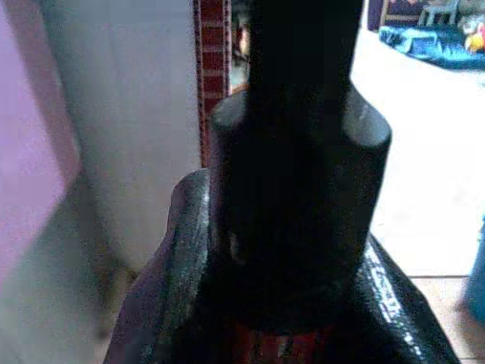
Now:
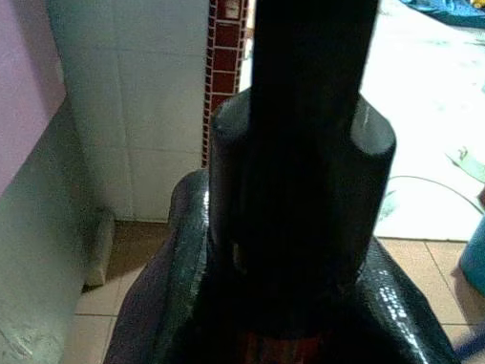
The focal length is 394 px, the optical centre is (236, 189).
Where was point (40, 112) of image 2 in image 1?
[60, 184]
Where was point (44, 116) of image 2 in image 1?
[63, 185]
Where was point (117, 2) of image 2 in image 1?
[123, 87]
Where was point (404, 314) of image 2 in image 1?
on the gripper
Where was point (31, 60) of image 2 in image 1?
[52, 142]
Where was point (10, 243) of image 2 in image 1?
[34, 293]
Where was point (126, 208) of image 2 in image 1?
[141, 262]
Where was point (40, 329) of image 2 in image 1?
out of view
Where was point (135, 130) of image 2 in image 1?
[144, 191]
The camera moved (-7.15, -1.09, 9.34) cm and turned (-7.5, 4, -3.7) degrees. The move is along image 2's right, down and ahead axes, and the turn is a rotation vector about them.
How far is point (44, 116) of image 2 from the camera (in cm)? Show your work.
Match in image 1: (63, 185)
Lens distortion: small
Without the rotation = (63, 185) rotated by (7.5, -4, 3.7) degrees = (29, 119)
Disparity in x = 29 - 44 = -15 px
Pixels from centre = 29 - 236 = -207 px
Depth = (focal length × move right - pixels from centre × move ahead) / disparity = (394 × (-7.15) - (-207) × 9.34) / (-15) = (-2817.1 - (-1933.38)) / (-15) = -883.72 / (-15) = 58.9 cm
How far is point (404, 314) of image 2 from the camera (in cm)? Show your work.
Match in image 1: it moves with the camera, so can't triangulate
Estimated depth ≈ 6.0 cm
